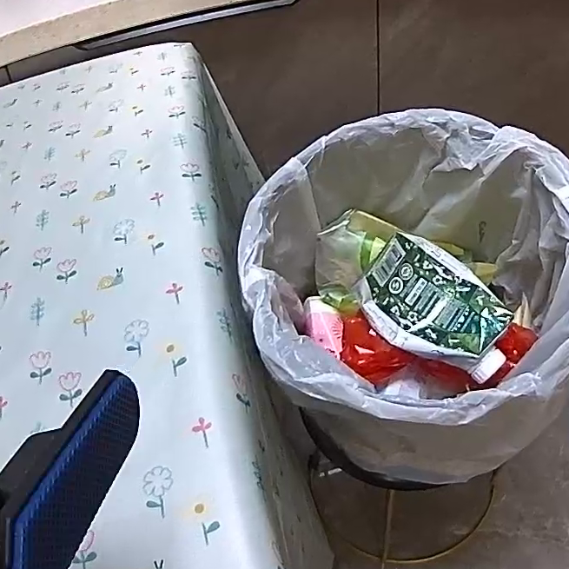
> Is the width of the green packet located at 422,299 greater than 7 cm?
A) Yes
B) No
A
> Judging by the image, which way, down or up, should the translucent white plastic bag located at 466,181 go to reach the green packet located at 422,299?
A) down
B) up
A
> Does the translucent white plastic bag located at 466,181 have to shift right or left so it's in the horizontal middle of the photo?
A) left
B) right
A
